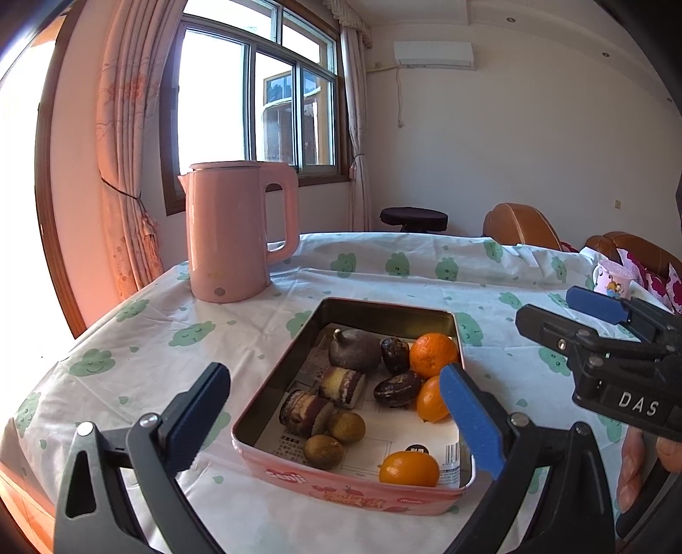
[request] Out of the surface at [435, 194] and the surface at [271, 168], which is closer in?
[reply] the surface at [271, 168]
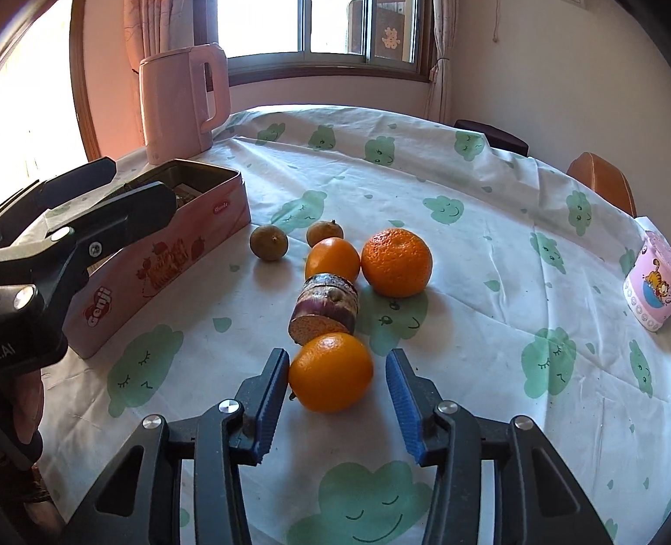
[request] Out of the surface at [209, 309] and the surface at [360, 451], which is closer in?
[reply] the surface at [360, 451]
